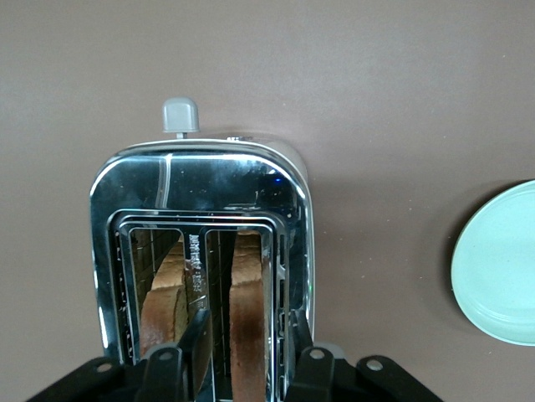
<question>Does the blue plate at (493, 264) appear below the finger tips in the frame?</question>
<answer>No</answer>
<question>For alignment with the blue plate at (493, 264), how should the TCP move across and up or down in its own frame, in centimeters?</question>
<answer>Right by 27.2 cm, down by 2.6 cm</answer>
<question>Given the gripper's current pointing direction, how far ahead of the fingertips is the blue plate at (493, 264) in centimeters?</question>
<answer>About 21.1 cm</answer>
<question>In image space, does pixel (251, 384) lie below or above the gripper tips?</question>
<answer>Below</answer>
